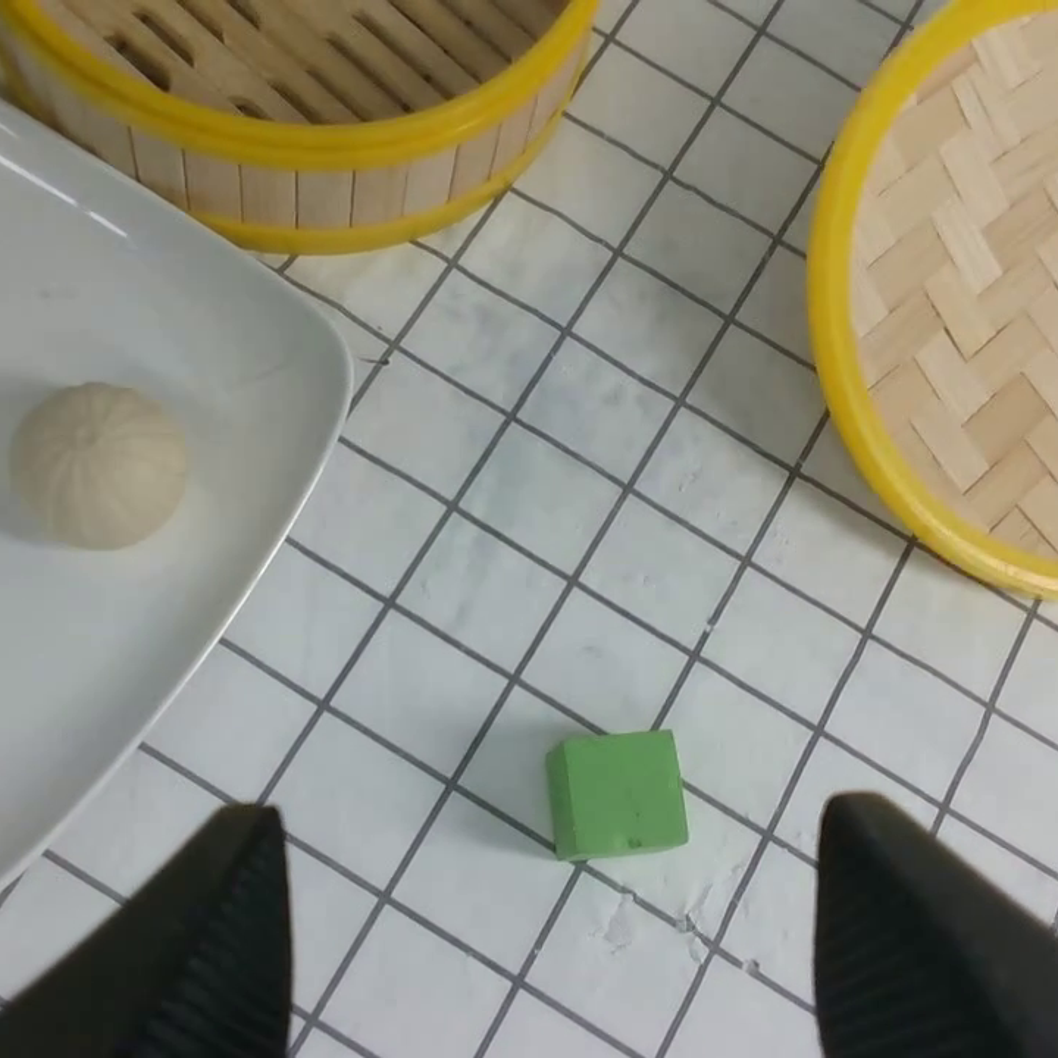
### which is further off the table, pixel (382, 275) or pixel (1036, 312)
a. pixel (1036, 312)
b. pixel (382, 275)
a

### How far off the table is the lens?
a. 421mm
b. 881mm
a

